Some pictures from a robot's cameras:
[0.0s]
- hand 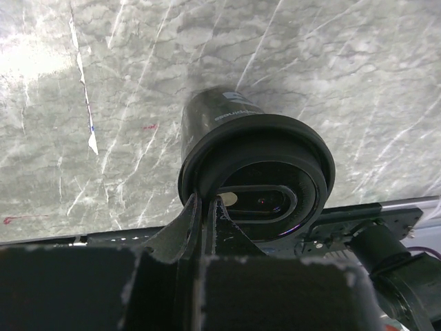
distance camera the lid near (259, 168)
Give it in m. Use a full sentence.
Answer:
From the look of it, the lid near (259, 168) is 0.136 m from the camera.
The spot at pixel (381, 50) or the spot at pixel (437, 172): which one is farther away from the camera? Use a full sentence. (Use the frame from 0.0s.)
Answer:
From the camera's viewpoint, the farther of the spot at pixel (381, 50) and the spot at pixel (437, 172) is the spot at pixel (437, 172).
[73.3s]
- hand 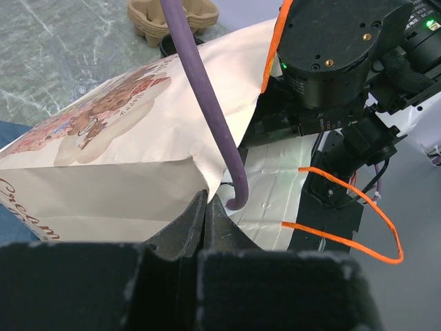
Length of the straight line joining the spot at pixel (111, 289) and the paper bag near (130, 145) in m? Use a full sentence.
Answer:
Between the spot at pixel (111, 289) and the paper bag near (130, 145), the distance is 0.140 m.
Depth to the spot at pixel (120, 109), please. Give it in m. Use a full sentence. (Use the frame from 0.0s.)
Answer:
The range from the camera to the spot at pixel (120, 109) is 0.226 m.
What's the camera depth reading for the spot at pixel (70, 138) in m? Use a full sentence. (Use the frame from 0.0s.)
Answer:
The spot at pixel (70, 138) sits 0.231 m from the camera.
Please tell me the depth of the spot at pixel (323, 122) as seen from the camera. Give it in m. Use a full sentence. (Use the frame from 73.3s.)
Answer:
The camera is separated from the spot at pixel (323, 122) by 0.215 m.
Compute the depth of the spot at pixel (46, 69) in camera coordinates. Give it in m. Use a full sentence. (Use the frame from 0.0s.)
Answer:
The spot at pixel (46, 69) lies at roughly 0.196 m from the camera.
